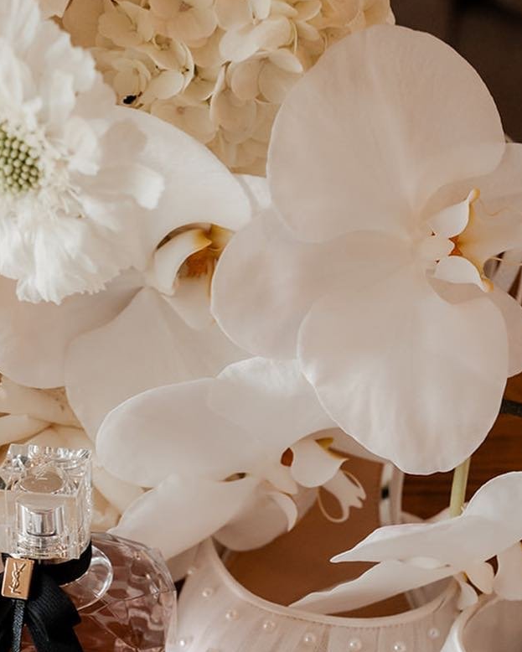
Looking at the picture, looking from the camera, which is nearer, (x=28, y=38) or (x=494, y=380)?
(x=28, y=38)

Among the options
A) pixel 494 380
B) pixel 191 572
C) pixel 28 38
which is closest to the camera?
pixel 28 38

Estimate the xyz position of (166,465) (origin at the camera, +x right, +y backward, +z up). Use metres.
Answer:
(-0.04, -0.58, -0.06)

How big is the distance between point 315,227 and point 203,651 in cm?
21

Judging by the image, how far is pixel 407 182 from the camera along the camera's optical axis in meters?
0.54

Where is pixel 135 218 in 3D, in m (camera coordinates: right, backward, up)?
(-0.04, -0.49, 0.04)

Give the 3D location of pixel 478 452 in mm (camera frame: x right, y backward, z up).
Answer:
(129, -849, -76)

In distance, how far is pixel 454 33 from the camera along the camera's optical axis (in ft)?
5.61

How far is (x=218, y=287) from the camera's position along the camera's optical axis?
0.50m

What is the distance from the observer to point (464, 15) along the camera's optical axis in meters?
1.70

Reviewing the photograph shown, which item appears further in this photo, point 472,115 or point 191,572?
point 191,572

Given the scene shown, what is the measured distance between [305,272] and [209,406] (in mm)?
71

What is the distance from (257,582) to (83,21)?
0.94ft

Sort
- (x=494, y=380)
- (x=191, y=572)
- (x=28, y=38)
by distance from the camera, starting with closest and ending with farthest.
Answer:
(x=28, y=38) < (x=494, y=380) < (x=191, y=572)

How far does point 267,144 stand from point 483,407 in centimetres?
15

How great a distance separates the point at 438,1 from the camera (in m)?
1.68

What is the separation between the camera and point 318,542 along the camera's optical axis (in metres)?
0.72

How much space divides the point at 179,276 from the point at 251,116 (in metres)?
0.07

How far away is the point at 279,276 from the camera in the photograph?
515 millimetres

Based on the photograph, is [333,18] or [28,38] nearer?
[28,38]

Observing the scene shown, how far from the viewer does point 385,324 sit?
0.52 meters

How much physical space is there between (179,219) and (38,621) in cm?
17

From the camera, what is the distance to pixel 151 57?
1.87 feet
